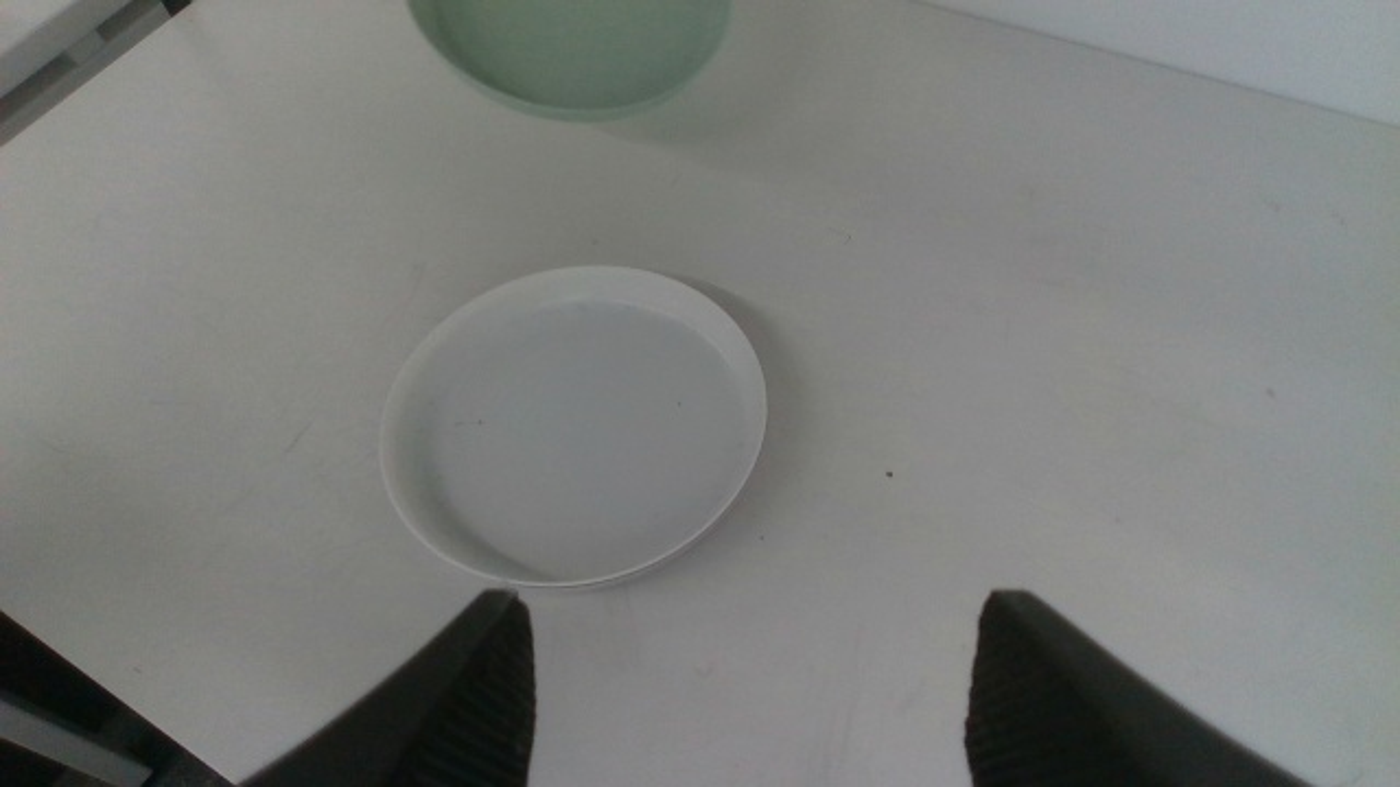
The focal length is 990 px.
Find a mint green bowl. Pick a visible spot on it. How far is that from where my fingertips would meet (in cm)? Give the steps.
Where the fingertips would meet: at (746, 665), depth ≈ 11.9 cm
Mint green bowl: at (572, 57), depth ≈ 60.8 cm
Ahead = object depth - fingertip depth = 60.8 - 11.9 = 48.9 cm
Right of the fingertips ≈ -7.7 cm
Down from the fingertips ≈ -24.1 cm
Total distance = √(ahead² + right² + down²) = √(48.9² + (-7.7)² + (-24.1)²) = 55.1 cm
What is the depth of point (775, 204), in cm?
56.5
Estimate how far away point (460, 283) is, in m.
0.558
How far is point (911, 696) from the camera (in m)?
0.400
